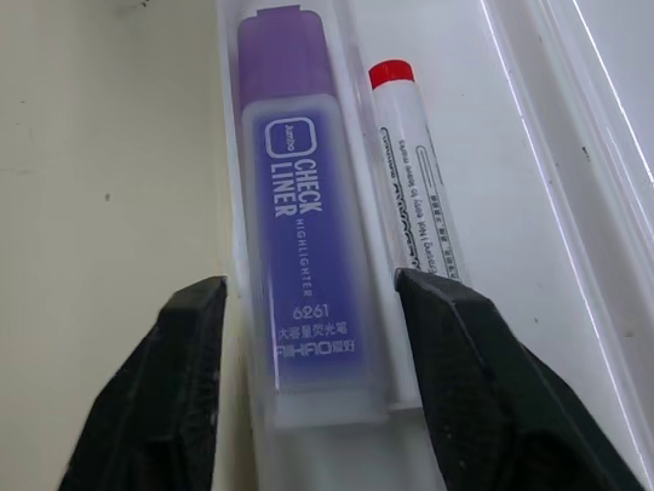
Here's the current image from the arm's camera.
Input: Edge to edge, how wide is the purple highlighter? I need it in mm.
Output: 26 mm
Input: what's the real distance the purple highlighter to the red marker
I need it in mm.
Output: 37 mm
